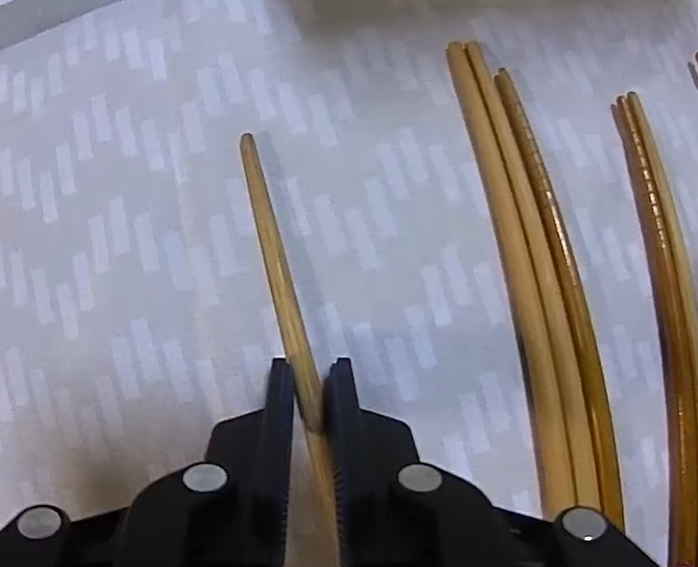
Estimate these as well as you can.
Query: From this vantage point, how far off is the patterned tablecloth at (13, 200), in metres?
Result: ~0.134 metres.
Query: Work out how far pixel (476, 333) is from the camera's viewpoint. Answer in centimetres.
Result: ~13.5 centimetres.
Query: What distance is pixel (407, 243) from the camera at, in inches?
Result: ~5.4 inches.
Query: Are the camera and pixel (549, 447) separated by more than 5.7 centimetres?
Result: Yes.
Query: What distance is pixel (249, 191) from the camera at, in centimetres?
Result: ~13.7 centimetres.
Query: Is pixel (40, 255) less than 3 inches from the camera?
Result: No.
